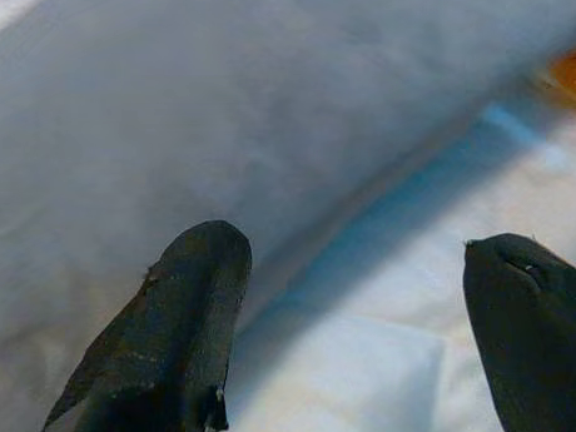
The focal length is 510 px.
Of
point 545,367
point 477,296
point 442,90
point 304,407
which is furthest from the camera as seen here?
point 304,407

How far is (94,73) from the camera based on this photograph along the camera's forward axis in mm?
185

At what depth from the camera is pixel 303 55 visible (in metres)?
0.182

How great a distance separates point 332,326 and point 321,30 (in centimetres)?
15.2

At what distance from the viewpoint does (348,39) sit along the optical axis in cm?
18.8

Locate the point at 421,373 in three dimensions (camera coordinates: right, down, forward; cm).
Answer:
(6.9, 8.1, 26.0)

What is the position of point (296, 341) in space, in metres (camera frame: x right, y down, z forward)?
(0.004, 0.066, 0.269)

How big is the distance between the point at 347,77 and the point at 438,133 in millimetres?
48

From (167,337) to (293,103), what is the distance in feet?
0.412

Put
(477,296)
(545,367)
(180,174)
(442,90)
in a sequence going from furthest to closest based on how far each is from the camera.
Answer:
(442,90)
(180,174)
(477,296)
(545,367)

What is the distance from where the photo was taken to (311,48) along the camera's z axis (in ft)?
0.603

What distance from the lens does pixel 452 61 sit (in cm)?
19.9

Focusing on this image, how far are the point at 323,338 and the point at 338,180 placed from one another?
0.114 meters

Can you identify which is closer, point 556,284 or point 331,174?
point 556,284

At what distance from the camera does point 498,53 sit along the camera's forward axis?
0.206 m

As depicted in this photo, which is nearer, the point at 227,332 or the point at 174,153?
the point at 227,332

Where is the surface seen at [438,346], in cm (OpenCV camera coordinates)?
(7.9, 6.8, 26.4)

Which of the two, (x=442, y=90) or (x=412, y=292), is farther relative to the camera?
(x=412, y=292)

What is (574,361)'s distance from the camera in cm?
6.4

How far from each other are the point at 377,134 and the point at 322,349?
128 mm

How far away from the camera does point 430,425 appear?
0.842 feet

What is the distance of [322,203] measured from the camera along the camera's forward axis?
18.4 cm

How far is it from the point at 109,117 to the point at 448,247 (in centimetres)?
19.2
